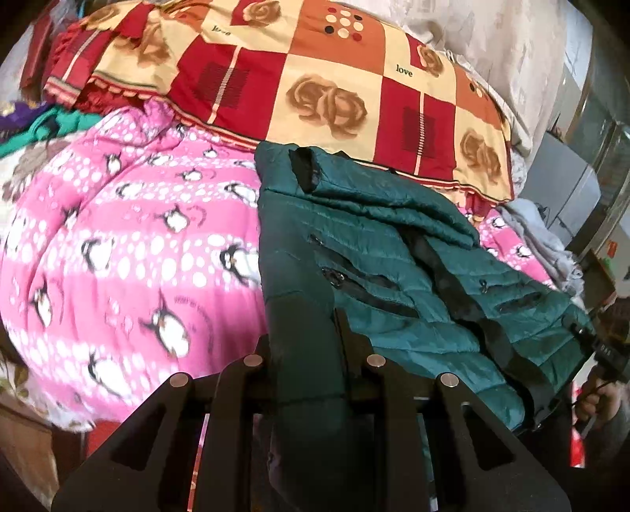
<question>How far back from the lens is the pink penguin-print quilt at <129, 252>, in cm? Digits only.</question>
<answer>20.8</answer>
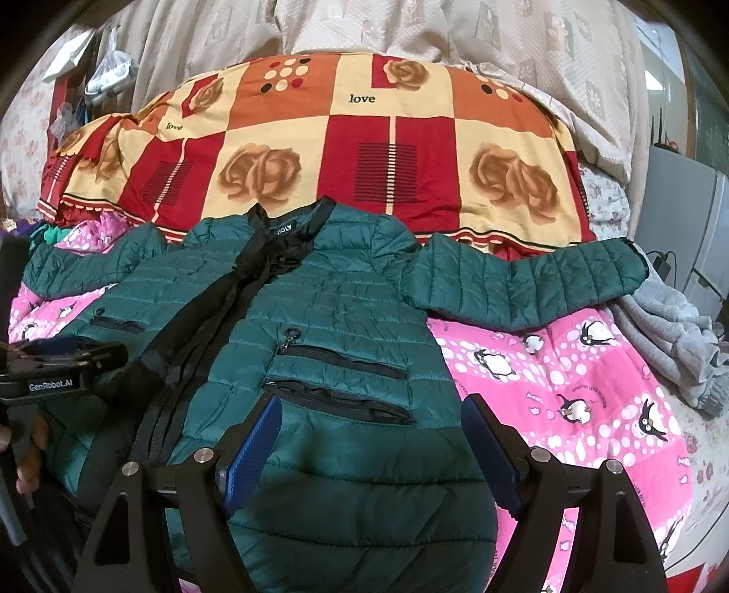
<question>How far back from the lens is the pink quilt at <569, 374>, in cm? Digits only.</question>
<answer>28.1</answer>
